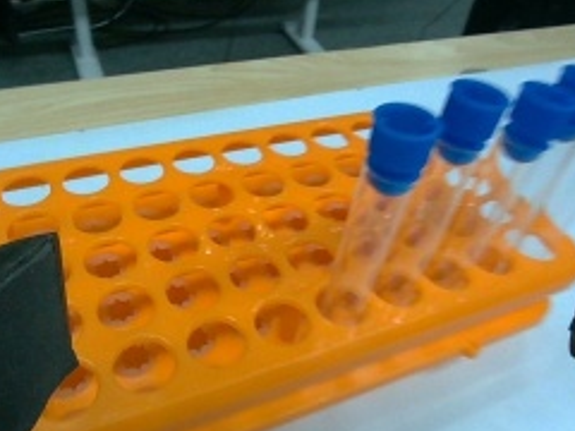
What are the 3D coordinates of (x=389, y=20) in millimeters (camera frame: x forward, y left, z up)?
(2158, -412, 793)

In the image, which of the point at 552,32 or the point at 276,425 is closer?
the point at 276,425

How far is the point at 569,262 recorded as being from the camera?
209mm

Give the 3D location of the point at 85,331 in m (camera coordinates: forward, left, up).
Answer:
(0.157, 0.063, -0.036)

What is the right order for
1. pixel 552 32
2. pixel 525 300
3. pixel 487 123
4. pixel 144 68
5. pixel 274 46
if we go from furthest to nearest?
pixel 274 46
pixel 144 68
pixel 552 32
pixel 525 300
pixel 487 123

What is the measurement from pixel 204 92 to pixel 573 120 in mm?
290

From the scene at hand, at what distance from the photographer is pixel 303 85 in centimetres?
42.9

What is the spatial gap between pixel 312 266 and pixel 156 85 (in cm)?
26.2

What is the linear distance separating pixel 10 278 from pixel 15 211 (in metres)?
0.135

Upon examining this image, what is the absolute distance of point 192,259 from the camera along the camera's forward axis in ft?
0.601

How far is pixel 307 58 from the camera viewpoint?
468mm

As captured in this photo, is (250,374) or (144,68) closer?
(250,374)

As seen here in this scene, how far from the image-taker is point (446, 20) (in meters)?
2.234

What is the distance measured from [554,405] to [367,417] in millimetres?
80

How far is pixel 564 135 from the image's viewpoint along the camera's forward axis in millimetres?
164

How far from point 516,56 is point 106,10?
169.1 cm

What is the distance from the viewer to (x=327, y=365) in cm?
16.6

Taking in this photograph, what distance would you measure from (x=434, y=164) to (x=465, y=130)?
0.046 ft

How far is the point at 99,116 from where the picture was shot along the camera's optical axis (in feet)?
1.178

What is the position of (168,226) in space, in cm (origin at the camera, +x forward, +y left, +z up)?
(19.4, 4.5, -0.4)

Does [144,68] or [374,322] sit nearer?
[374,322]

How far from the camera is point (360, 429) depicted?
0.194 metres

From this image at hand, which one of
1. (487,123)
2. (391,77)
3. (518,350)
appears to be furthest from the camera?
(391,77)
